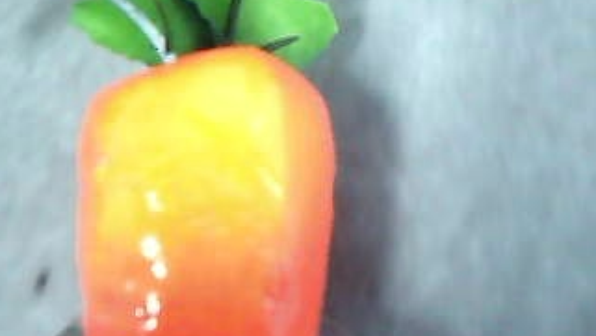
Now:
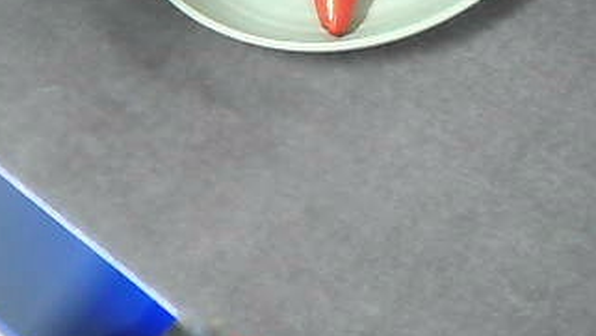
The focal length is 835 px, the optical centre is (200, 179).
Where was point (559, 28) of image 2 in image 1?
out of view
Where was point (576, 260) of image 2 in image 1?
out of view
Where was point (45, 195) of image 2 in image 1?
out of view
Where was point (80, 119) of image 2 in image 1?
out of view
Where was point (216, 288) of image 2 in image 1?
out of view
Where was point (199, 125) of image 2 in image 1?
out of view
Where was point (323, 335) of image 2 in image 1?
out of view
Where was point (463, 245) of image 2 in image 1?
out of view
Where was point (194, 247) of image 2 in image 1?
out of view
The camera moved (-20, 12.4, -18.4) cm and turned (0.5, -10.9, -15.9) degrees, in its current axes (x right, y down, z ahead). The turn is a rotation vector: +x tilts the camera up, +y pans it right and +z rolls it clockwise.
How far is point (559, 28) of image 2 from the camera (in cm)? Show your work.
Same point in image 1: out of view, so can't triangulate
Estimated depth: about 33.5 cm
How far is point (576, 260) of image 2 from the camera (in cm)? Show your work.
Same point in image 1: out of view, so can't triangulate
Estimated depth: about 30.5 cm
